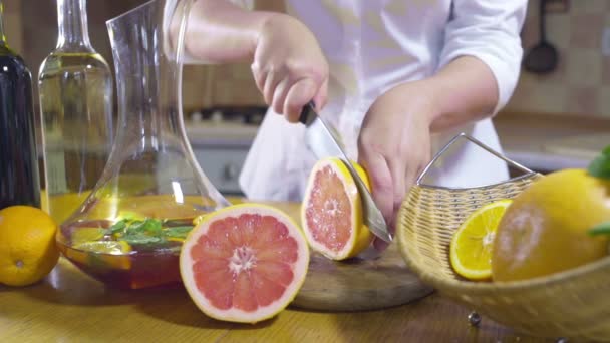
Depth to the wooden cutting board near (x=356, y=279), please. [centimetres] 97.7 cm
Where along the depth axis is point (x=246, y=290), counting from the camera in centimetres? 89.7 cm
Under 200 cm from the camera, the grapefruit slice near (x=244, y=263)? yes
Guess how far the knife near (x=362, y=190) is from the lens. [centimetres] 102.7 cm
Tell me the distance from the viewpoint to the yellow citrus fruit near (x=335, y=211). [centimetres] 108.5 cm
In terms of distance from the camera, does point (x=10, y=108) exceed point (x=539, y=199)? yes
i need the depth for point (x=371, y=121)
[centimetres] 109.5 cm
how far is it the wooden cutting board near (x=356, y=279) to the knife near (x=362, y=190)
[centimetres] 10.1 cm
